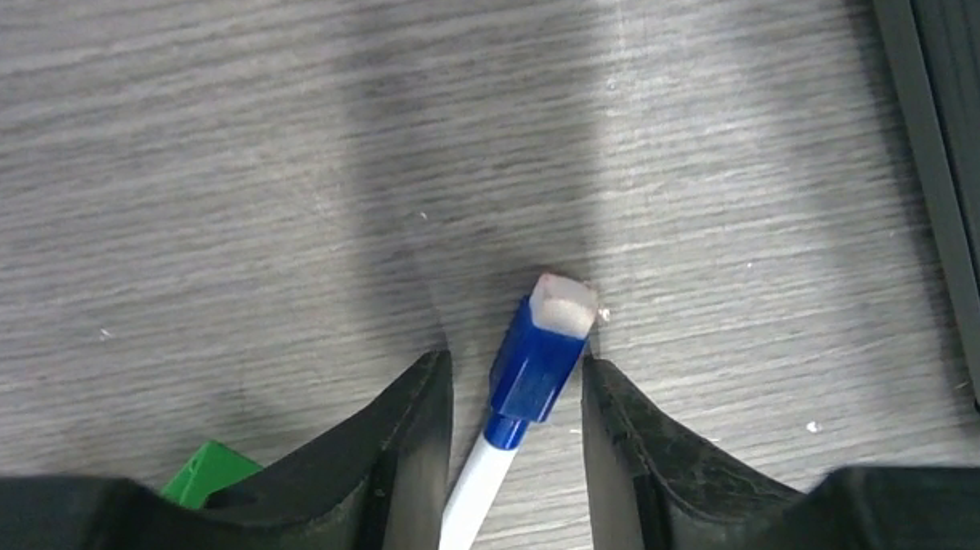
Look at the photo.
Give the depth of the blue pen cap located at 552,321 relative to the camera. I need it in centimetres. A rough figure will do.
14 centimetres.

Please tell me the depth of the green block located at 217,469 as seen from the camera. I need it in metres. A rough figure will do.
0.15 metres.

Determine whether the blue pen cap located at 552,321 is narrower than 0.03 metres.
Yes.

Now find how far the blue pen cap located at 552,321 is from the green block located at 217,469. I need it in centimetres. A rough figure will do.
8 centimetres.

